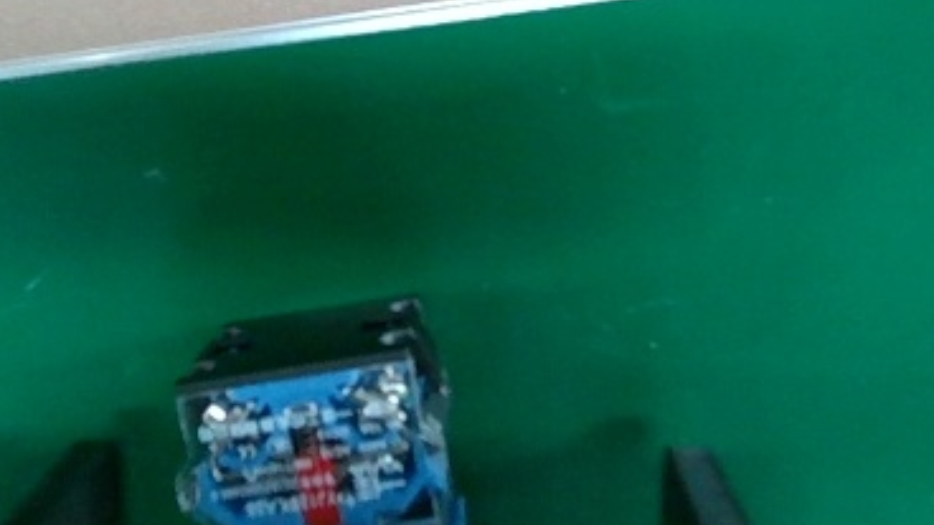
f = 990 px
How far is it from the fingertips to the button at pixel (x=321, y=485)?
4.3 cm
